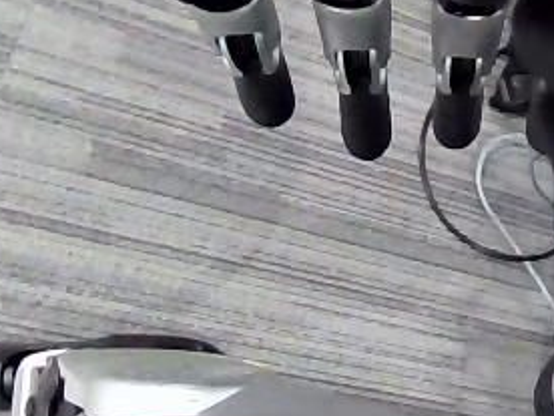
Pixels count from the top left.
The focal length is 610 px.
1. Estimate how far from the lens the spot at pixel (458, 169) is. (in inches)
In this image, the depth of the spot at pixel (458, 169) is roughly 24.2 in.
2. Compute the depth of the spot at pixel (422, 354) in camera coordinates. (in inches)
The range from the camera to the spot at pixel (422, 354) is 22.4 in.
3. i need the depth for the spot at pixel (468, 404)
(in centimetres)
From where the picture was taken, the spot at pixel (468, 404) is about 56.0 cm away.
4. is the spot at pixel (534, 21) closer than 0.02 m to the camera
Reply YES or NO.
NO
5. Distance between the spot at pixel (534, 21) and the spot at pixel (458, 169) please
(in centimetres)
The spot at pixel (458, 169) lies at a distance from the spot at pixel (534, 21) of about 58.2 cm.
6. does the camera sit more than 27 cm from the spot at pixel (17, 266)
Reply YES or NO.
YES
